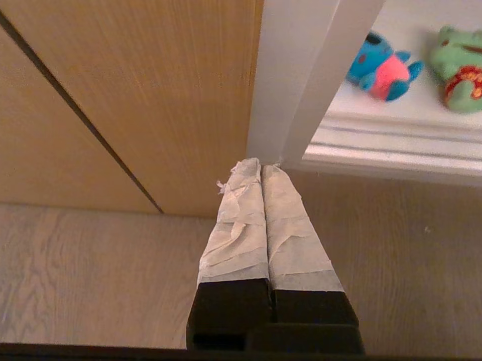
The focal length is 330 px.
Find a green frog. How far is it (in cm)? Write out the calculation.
Pixel: (461, 55)
Opposite edges: (454, 29), (476, 111)
Size in pixels = √((476 - 454)² + (111 - 29)²) = 85 px
Physical size ≈ 16.9 cm
Distance from the camera = focal length × physical size / size in pixels = 330 × 16.9 / 85 = 65.6 cm
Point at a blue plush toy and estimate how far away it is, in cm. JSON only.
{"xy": [379, 73], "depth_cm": 62.2}
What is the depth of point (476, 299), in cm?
63.1
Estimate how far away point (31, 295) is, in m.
0.633
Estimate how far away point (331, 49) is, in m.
0.355
